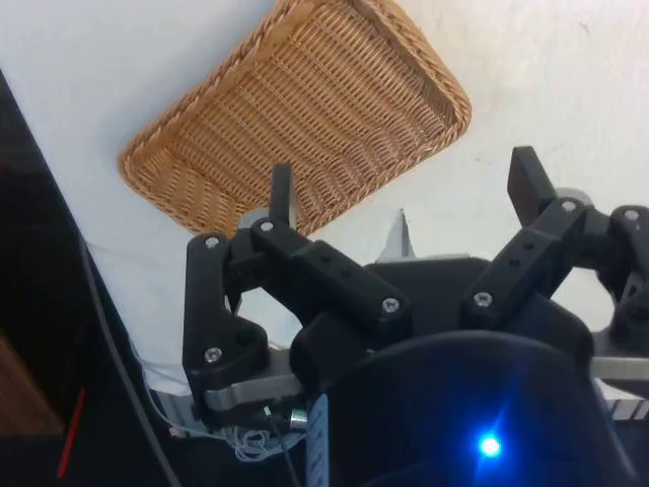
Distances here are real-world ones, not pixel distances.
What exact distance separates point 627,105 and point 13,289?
1474 mm

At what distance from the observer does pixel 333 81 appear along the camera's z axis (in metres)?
0.57

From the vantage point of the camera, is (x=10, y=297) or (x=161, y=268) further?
(x=10, y=297)

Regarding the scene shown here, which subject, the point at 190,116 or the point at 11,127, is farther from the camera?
the point at 11,127

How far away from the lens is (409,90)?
0.58 metres

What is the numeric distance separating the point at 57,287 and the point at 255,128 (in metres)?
1.21

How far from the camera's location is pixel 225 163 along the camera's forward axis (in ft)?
2.09

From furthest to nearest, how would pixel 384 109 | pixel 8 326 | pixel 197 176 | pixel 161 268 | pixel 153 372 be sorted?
1. pixel 8 326
2. pixel 153 372
3. pixel 161 268
4. pixel 197 176
5. pixel 384 109

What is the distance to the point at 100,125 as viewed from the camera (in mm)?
622

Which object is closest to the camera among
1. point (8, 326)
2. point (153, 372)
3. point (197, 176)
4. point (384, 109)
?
point (384, 109)

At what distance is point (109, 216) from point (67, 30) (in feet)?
0.73

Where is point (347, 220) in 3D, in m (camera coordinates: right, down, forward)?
(0.024, -0.039, 0.716)

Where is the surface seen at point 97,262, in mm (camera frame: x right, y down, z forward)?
(-282, 10, 764)

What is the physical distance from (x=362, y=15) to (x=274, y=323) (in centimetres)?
45.3

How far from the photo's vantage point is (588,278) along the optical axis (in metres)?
0.79

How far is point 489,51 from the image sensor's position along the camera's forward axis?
568 mm

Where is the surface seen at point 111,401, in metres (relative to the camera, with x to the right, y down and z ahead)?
(-0.534, 0.364, 1.538)

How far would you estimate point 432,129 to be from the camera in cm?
58.5

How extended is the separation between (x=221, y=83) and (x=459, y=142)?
25.6cm

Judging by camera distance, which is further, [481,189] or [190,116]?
[481,189]

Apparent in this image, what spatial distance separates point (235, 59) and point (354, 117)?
138 millimetres

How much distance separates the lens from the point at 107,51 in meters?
0.57

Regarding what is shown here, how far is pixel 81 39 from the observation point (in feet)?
1.83
